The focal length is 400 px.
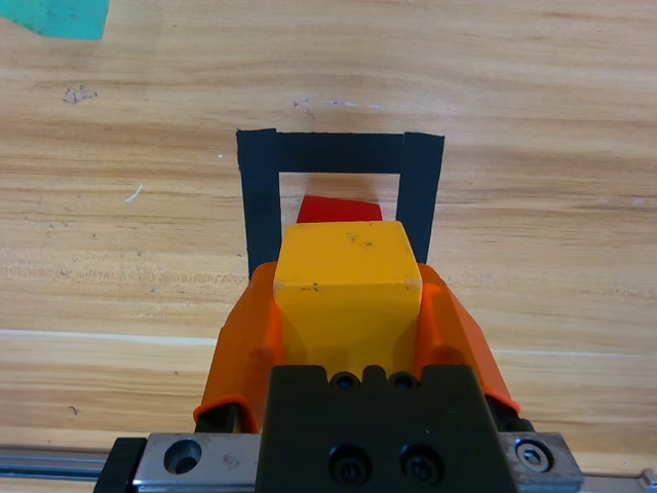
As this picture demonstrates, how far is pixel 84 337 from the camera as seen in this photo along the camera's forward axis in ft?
0.858

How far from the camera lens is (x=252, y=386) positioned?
0.305 feet

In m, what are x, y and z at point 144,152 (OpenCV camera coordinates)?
(-0.095, -0.053, 0.206)

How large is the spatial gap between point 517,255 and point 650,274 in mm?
78

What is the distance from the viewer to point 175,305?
247 millimetres

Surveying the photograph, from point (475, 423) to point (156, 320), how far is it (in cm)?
22.7

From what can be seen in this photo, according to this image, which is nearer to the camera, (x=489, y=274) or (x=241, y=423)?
(x=241, y=423)

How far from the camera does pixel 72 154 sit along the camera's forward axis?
20.8 cm

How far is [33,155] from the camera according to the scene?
0.209m

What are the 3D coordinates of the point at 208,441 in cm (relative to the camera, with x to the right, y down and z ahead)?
(-2.3, 3.6, 7.8)

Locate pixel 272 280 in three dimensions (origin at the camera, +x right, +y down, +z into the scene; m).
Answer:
(-0.017, 0.008, 0.125)

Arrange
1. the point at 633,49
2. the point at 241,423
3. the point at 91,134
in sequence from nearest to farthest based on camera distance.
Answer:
the point at 241,423 → the point at 633,49 → the point at 91,134

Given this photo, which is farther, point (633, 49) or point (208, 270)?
point (208, 270)

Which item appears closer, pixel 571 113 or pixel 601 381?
pixel 571 113

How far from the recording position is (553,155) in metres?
0.198

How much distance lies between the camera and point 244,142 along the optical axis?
0.661ft

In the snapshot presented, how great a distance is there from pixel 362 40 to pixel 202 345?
200 mm

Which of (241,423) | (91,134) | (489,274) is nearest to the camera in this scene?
(241,423)

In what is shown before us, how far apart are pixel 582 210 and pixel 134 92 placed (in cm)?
23.5

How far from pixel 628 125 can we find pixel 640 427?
0.216m

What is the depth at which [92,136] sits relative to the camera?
0.203m

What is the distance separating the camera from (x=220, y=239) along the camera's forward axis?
226mm

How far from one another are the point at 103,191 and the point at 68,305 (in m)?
0.085
